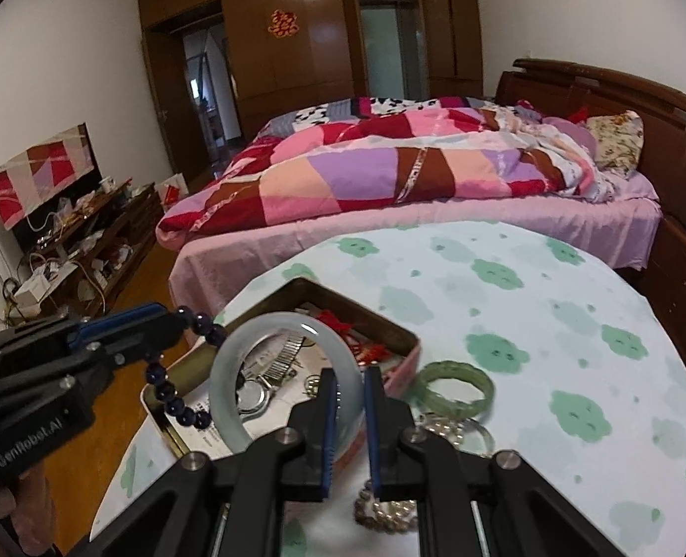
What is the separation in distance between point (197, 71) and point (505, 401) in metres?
4.74

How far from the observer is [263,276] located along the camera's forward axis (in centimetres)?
38.6

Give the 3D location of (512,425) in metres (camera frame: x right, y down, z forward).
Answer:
(0.139, 0.118, 0.200)

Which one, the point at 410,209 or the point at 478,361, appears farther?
the point at 410,209

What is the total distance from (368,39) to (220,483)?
13.590 ft

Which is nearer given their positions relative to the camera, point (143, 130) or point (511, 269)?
point (511, 269)

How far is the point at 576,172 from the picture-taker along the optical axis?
0.81 meters

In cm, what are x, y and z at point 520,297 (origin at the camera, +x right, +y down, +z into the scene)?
(20.3, 1.9, 30.6)

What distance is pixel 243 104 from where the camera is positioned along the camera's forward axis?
2720mm

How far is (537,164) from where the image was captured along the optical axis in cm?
87.7

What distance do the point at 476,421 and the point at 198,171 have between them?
4.05 meters

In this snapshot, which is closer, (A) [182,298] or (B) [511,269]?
(B) [511,269]

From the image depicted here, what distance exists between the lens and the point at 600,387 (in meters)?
0.20

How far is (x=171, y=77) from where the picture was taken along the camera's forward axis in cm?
257.1

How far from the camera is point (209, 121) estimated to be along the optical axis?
3743 mm

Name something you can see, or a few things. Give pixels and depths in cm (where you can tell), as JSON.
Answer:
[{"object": "open tin", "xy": [396, 331], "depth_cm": 25.2}, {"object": "table", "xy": [530, 308], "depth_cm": 29.1}, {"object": "pale jade bangle", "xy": [277, 383]}, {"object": "green bangle", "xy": [456, 390]}]

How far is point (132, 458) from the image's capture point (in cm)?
19.3

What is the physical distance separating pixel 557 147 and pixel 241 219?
1.22 meters
